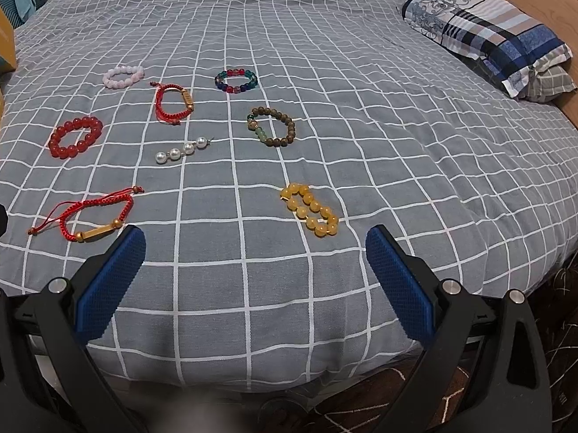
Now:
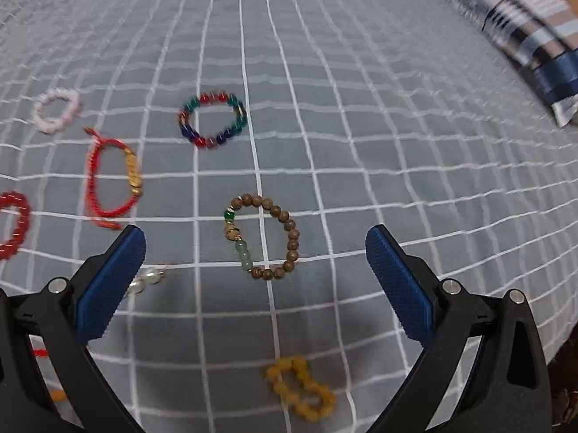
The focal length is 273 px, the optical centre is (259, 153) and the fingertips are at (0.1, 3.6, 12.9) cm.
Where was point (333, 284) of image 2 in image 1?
[320, 152]
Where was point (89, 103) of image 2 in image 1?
[150, 73]
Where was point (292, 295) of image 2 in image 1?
[294, 154]
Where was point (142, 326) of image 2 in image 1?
[192, 169]
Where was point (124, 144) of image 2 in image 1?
[181, 87]
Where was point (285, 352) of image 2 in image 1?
[293, 182]
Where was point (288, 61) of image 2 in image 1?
[282, 57]
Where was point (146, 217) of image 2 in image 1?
[197, 119]
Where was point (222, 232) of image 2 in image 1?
[247, 126]
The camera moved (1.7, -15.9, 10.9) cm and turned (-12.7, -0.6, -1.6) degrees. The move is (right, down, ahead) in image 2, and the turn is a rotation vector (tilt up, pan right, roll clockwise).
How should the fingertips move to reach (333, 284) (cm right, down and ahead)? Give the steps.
Same point in image 1: (320, 152)
Lens distortion: too large to triangulate
Depth by eye ≈ 17.6 cm
Right of the camera ≈ 5.3 cm
Down from the camera ≈ 9.5 cm
Offset = (right, down, depth) − fingertips = (5.3, 9.5, 17.6) − (0.1, 3.6, 12.9) = (5.2, 5.9, 4.7) cm
Would the fingertips close on that exact spot? no
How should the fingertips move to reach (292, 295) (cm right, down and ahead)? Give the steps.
Same point in image 1: (294, 154)
Lens distortion: too large to triangulate
Depth by eye ≈ 17.0 cm
Right of the camera ≈ 2.2 cm
Down from the camera ≈ 9.8 cm
Offset = (right, down, depth) − fingertips = (2.2, 9.8, 17.0) − (0.1, 3.6, 12.9) = (2.1, 6.2, 4.1) cm
Would the fingertips close on that exact spot? no
